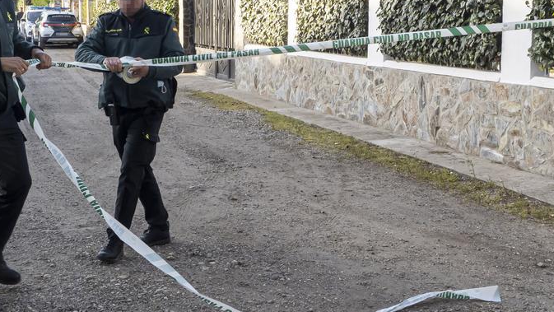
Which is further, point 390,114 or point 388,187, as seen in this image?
point 390,114

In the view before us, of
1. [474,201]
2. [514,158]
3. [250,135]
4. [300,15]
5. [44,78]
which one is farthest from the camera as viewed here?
[44,78]

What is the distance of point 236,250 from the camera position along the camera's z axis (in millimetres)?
5360

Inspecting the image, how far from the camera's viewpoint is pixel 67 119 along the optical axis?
11.8 m

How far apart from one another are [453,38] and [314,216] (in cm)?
379

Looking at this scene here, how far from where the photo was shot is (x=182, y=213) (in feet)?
20.9

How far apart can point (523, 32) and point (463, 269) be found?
12.7 feet

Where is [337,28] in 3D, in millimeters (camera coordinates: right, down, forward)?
(956, -2002, 12405)

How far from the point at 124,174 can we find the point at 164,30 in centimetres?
98

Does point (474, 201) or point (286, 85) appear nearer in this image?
point (474, 201)

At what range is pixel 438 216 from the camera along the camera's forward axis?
628cm

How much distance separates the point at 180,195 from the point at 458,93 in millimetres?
3668

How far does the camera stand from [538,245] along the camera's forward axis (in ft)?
17.9

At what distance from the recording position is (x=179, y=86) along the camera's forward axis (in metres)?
16.9

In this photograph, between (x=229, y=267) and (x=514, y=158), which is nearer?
(x=229, y=267)

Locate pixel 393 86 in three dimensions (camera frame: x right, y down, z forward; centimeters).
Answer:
(154, -92, 1042)

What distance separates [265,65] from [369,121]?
4509 mm

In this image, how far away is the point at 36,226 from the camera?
19.6 feet

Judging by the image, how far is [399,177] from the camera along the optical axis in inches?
306

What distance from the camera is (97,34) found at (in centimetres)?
531

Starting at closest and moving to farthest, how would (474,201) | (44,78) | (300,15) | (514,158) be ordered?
(474,201), (514,158), (300,15), (44,78)

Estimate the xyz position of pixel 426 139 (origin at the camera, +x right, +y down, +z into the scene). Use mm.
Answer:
(1824, -200, 9632)

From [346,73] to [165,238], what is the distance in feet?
22.3
